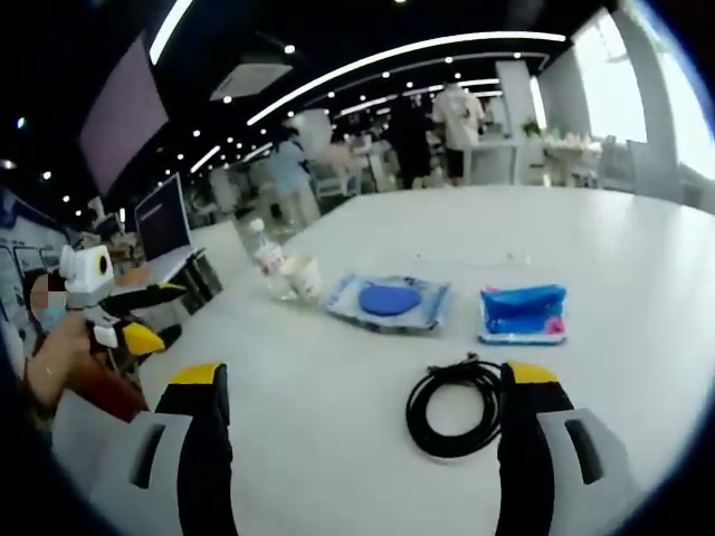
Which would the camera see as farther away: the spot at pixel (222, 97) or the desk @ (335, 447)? the spot at pixel (222, 97)
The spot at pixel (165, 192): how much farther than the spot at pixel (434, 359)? approximately 0.25 meters
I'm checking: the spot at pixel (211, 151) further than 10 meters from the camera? no
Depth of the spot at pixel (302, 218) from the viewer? approximately 3.05 meters
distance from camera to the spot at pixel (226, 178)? approximately 4.49 meters
